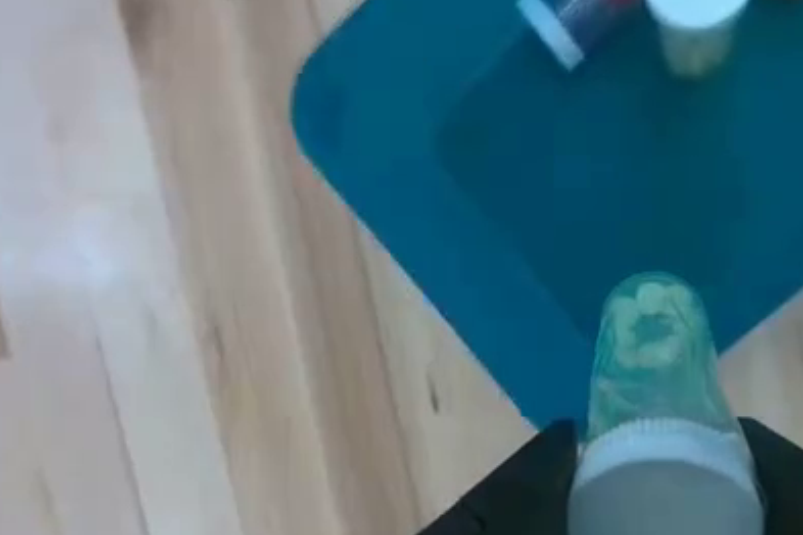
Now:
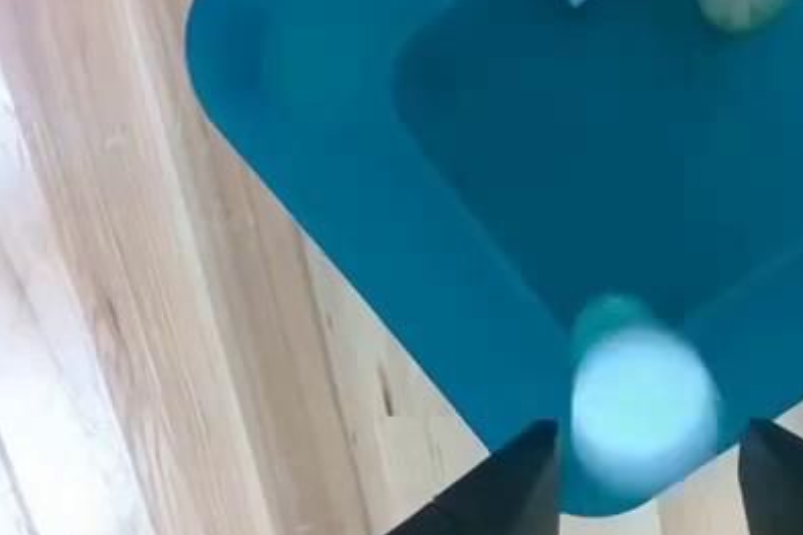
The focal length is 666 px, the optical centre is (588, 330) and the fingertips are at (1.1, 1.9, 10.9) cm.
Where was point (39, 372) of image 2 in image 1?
[164, 391]
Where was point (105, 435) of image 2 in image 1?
[207, 439]
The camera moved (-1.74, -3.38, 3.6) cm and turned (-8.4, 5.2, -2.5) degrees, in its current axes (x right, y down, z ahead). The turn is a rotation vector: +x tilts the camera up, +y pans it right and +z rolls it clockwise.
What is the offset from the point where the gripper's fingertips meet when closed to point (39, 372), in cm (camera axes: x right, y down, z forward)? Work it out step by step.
Same point in image 1: (164, 391)
Lens distortion: small
With the camera's turn undone = (164, 391) rotated by (8.4, -5.2, 2.5) degrees = (74, 273)
Parallax in y = 273 − 372 = -99 px
Pixels from centre = 273 − 330 = -57 px
Depth = (focal length × move down − pixels from centre × move ahead) / parallax = (666 × (-3.38) − (-57) × 3.6) / (-99) = (-2251.08 − (-205.2)) / (-99) = -2045.88 / (-99) = 20.7 cm
Right of the camera ≈ -17.3 cm
Down from the camera ≈ 1.3 cm
Offset = (right, down, depth) − fingertips = (-17.3, 1.3, 20.7) − (1.1, 1.9, 10.9) = (-18.4, -0.6, 9.8) cm
Would closing now pinch that exact spot? no
